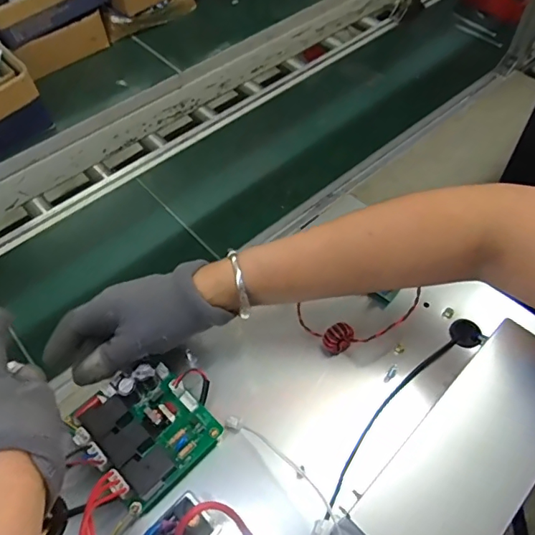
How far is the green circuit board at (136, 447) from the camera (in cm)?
38.3
